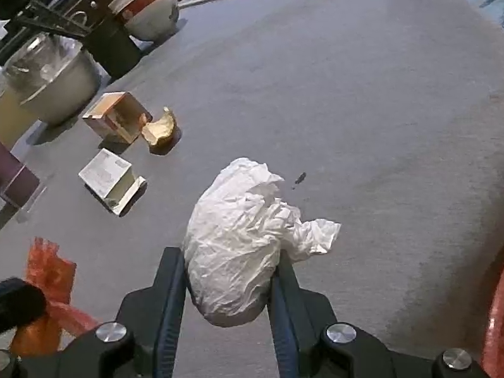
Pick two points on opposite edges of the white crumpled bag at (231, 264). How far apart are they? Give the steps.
Physical size ≈ 4.5 cm
Edge pixels: (197, 308), (283, 200)
Size in the image = √((283 - 197)² + (308 - 200)²) = 138 px
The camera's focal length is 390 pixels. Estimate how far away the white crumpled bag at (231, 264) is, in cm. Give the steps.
Distance from the camera = focal length · physical size / size in the image = 390 · 4.5 / 138 = 12.7 cm
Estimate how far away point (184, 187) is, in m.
0.341
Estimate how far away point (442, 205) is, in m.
0.191
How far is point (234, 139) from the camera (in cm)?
35.0
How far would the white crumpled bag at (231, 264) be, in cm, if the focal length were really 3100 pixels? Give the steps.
Distance from the camera = focal length · physical size / size in the image = 3100 · 4.5 / 138 = 101.1 cm
